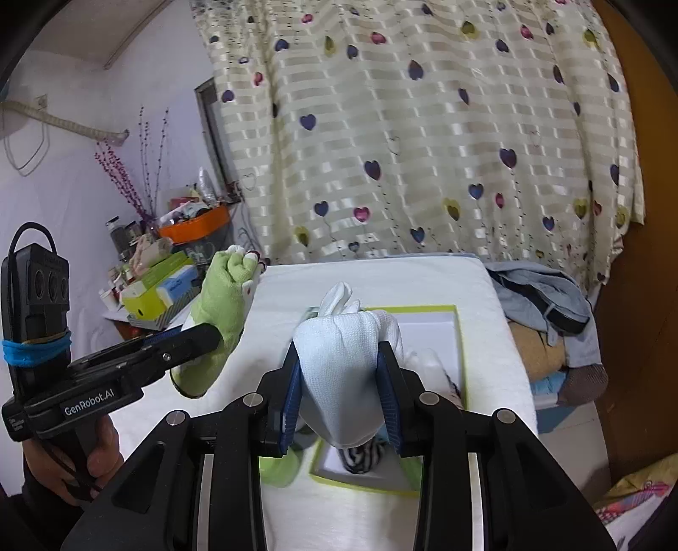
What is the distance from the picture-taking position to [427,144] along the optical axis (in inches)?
24.60

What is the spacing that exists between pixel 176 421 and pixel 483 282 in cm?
52.7

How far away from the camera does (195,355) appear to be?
14.1 centimetres

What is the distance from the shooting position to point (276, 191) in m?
0.748

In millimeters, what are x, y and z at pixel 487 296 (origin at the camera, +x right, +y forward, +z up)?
(277, 423, -22)

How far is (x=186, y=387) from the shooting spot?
6.01 inches

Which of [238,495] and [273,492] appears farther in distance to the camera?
[273,492]

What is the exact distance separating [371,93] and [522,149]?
1.523ft

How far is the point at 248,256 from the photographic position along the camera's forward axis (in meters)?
0.163

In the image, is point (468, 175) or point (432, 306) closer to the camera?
point (432, 306)

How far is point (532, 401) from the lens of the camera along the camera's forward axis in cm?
22.8

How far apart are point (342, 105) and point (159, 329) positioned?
829 millimetres

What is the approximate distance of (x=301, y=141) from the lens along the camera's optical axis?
0.676 m

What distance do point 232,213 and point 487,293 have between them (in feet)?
3.094

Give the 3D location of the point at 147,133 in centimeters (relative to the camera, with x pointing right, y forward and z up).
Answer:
(-87.7, 81.3, 69.7)

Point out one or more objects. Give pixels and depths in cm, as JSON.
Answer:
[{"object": "white towel-like cover", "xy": [382, 280], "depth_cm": 55.5}]

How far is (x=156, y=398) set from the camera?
0.370 metres

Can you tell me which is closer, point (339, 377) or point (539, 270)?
point (339, 377)
